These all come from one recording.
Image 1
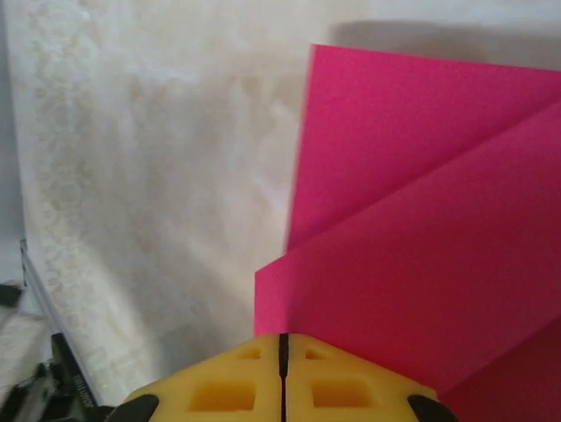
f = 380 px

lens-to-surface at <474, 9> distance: 7 cm
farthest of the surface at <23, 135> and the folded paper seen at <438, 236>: the surface at <23, 135>
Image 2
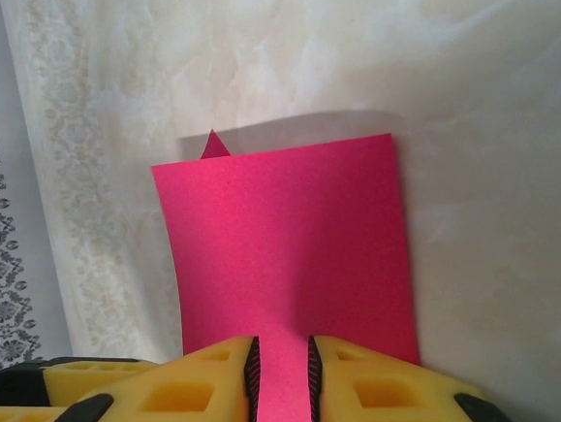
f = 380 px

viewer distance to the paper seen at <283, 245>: 10 cm
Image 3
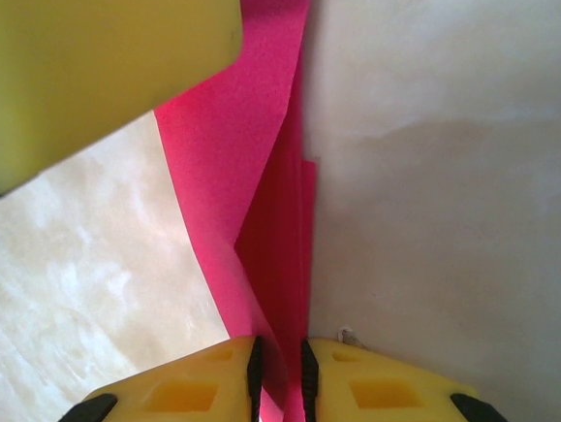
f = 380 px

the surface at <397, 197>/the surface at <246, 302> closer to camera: the surface at <397, 197>
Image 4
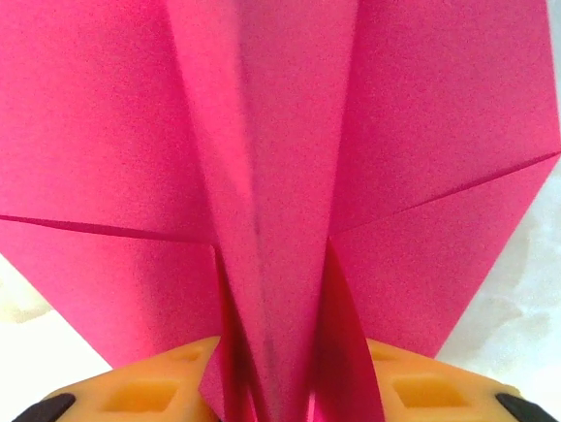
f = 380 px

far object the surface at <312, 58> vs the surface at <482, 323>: the surface at <482, 323>
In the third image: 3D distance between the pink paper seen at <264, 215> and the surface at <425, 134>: 4 cm
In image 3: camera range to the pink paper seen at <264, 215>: 9 cm
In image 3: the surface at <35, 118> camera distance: 3 cm
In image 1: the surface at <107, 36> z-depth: 21 cm
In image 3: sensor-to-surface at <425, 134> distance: 7 cm
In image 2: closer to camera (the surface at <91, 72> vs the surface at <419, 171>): the surface at <419, 171>
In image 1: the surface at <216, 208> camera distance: 15 cm
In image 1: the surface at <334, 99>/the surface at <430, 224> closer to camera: the surface at <430, 224>
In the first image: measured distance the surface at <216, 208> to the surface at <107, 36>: 13 cm
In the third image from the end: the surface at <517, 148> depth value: 6 cm
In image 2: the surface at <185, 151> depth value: 14 cm
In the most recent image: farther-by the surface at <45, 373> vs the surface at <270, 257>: 2 cm
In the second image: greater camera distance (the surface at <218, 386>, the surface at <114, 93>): the surface at <114, 93>
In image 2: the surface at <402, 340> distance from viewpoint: 8 cm
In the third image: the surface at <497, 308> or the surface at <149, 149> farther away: the surface at <149, 149>
